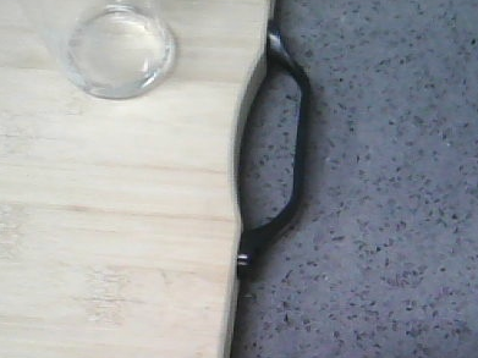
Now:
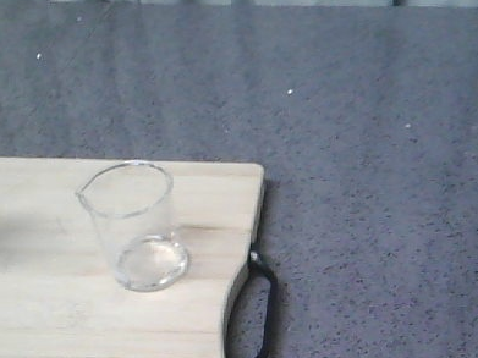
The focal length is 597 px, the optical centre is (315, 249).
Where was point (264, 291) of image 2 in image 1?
[290, 97]
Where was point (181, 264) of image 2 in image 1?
[165, 55]
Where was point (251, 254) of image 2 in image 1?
[270, 39]
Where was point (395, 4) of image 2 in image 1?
out of view
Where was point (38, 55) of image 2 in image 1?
out of view
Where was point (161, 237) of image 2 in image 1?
[131, 9]
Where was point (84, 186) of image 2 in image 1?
out of view
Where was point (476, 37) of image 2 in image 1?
out of view
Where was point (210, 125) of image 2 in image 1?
out of view
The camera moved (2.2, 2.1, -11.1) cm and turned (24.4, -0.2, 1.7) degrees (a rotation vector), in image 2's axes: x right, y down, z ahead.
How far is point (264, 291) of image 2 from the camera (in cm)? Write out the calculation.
Match in image 1: (290, 97)
Lens distortion: small
Without the rotation = (290, 97) rotated by (-24.4, 0.2, -1.7) degrees = (292, 356)
Disparity in y = 356 − 291 = 65 px
Pixels from centre = 356 − 249 = 107 px
Depth = (focal length × move down − pixels from centre × move ahead) / disparity = (597 × 2.1 − 107 × (-11.1)) / 65 = (1253.7 − (-1187.7)) / 65 = 2441.4 / 65 = 37.6 cm
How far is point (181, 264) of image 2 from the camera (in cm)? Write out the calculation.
Match in image 1: (165, 55)
Lens distortion: small
Without the rotation = (165, 55) rotated by (-24.4, 0.2, -1.7) degrees = (172, 320)
Disparity in y = 320 − 264 = 56 px
Pixels from centre = 320 − 249 = 71 px
Depth = (focal length × move down − pixels from centre × move ahead) / disparity = (597 × 2.1 − 71 × (-11.1)) / 56 = (1253.7 − (-788.1)) / 56 = 2041.8 / 56 = 36.5 cm
